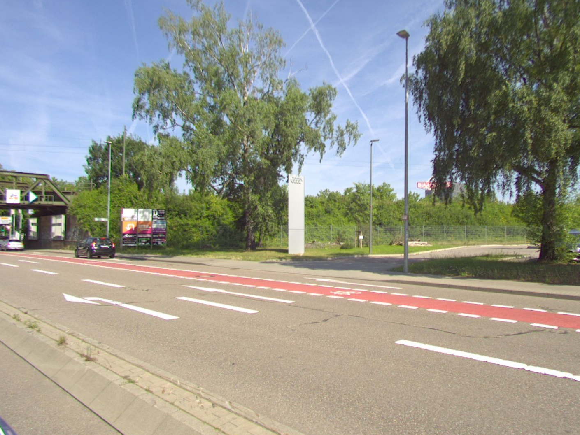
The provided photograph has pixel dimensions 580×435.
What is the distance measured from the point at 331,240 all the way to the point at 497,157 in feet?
84.6

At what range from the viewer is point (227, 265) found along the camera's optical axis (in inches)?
926

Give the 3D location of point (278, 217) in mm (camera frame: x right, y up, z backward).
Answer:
(-839, -30, -31590)

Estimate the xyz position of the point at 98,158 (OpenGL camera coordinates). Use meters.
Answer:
(-30.06, 9.05, -67.64)

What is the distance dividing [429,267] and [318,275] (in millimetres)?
4841

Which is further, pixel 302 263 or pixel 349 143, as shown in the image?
pixel 349 143

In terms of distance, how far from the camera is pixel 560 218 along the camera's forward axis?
1645 cm

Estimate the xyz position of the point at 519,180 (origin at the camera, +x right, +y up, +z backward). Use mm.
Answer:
(8416, 1317, -14454)

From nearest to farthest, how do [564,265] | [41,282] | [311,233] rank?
[41,282] < [564,265] < [311,233]

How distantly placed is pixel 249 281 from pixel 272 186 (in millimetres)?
20264

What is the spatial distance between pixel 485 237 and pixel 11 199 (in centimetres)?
5548

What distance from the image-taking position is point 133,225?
39.9 meters

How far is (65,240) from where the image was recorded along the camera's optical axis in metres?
49.0

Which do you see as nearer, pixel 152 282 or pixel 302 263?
pixel 152 282

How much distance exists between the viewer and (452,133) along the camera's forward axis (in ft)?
52.2

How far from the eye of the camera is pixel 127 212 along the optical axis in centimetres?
3990

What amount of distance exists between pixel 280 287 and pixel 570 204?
12.9 meters

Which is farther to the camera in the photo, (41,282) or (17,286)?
(41,282)

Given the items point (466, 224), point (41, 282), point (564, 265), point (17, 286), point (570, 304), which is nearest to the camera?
point (570, 304)

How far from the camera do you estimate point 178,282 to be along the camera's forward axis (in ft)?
46.4

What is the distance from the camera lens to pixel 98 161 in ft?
226

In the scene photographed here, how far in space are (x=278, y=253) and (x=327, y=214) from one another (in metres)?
21.4

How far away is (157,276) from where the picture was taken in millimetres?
16749
